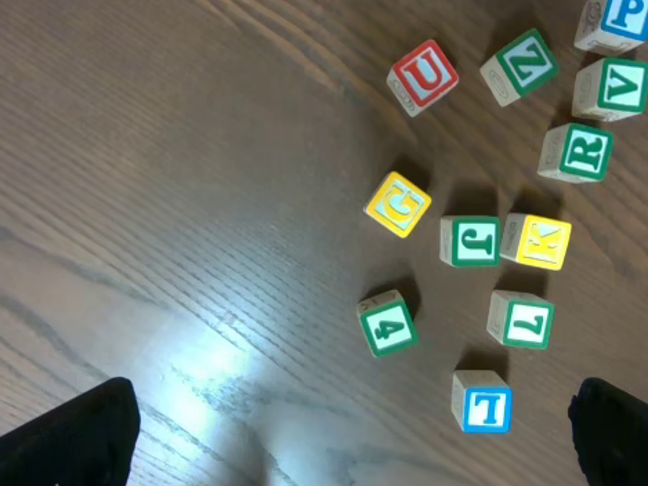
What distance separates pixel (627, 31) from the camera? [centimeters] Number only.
25.2

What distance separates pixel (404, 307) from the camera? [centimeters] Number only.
27.2

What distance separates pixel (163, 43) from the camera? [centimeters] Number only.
29.1

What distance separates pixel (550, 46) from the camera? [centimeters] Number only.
28.3

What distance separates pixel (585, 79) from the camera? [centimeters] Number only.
27.3

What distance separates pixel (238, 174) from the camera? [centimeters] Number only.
29.7

